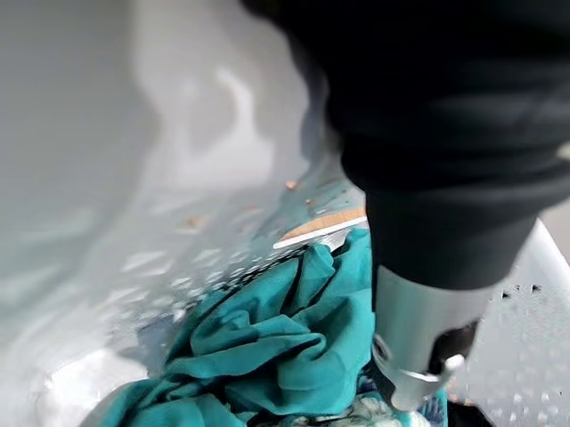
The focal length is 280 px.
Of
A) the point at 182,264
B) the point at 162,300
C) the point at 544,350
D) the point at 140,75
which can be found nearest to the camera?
the point at 140,75

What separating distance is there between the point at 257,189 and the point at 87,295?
0.174 ft

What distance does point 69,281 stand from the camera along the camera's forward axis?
0.201 feet

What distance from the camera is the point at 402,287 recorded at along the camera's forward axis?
0.07 meters

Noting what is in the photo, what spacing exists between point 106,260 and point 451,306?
0.267ft

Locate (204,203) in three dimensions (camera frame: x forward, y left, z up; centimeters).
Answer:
(5.9, 1.9, 0.6)

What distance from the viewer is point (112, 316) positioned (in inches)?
4.03

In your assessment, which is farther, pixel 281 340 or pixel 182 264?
pixel 281 340

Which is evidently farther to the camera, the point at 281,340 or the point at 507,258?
the point at 281,340

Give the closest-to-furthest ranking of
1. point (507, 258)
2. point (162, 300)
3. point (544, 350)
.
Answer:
point (507, 258)
point (162, 300)
point (544, 350)

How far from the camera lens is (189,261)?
0.280 ft

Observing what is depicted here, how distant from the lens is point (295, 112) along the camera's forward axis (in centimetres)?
4.9

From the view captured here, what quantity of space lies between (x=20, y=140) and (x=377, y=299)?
84mm

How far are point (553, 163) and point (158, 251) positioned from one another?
3.31 inches

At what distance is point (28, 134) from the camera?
0.099 feet

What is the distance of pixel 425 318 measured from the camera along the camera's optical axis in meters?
0.07

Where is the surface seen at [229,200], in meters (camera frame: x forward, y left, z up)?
(0.063, 0.014, 0.007)

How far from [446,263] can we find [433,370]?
0.04 metres

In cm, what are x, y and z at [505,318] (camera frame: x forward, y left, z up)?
(20.7, -15.9, -6.7)

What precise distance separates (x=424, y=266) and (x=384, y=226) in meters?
0.01

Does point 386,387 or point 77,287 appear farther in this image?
point 386,387

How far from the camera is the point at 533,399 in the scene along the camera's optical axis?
194 millimetres

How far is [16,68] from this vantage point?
0.02 meters
